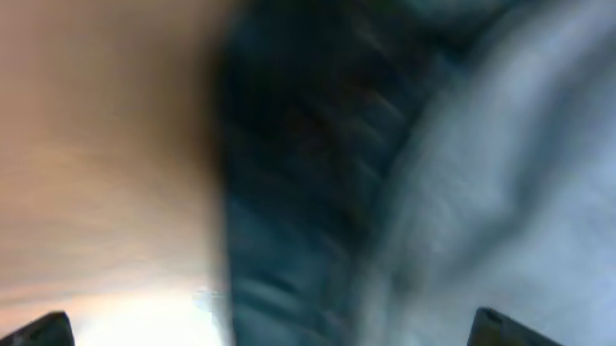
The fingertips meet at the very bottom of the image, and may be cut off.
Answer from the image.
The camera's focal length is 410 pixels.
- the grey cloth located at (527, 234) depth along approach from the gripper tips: 12 centimetres.
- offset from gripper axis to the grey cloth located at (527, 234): 14 centimetres right; 4 centimetres down.
